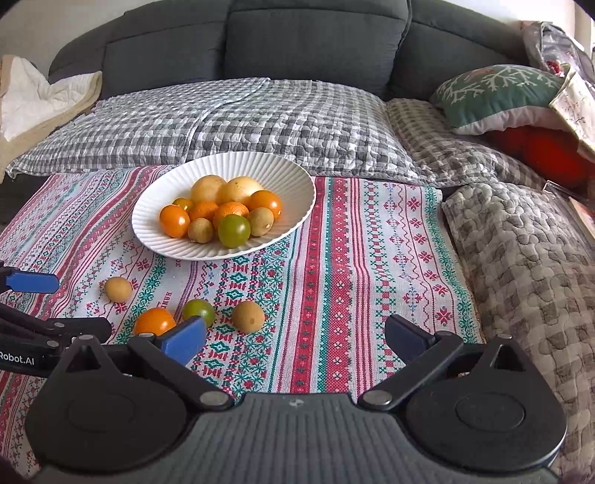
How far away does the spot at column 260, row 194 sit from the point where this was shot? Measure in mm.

About 277 mm

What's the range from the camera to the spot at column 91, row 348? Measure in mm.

About 66 mm

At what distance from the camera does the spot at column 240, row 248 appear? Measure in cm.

About 24.4 cm

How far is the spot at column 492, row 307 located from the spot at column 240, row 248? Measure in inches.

About 10.2 in

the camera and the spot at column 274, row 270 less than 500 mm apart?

Yes

